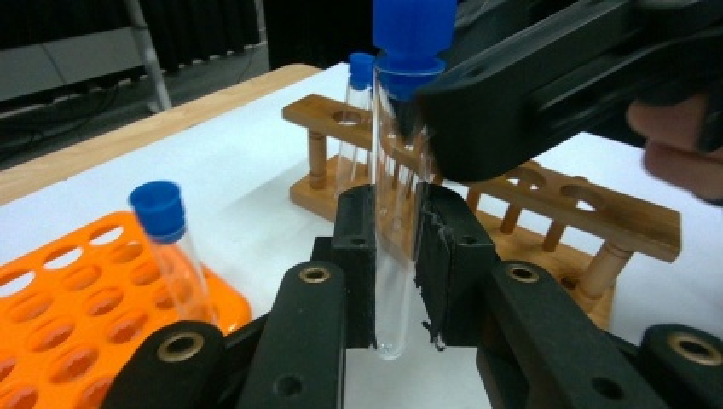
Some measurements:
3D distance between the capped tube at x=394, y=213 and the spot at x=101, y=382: 15 cm
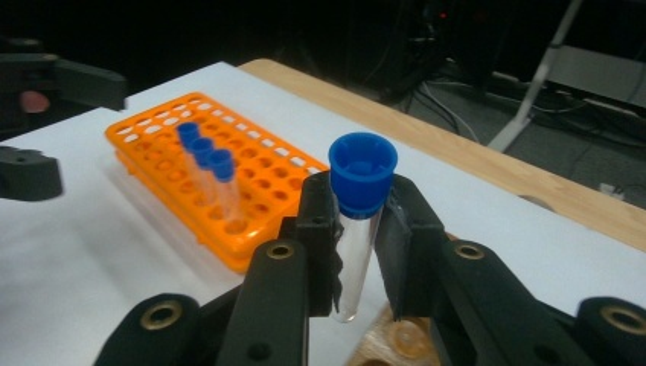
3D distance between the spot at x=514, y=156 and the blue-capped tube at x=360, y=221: 155 cm
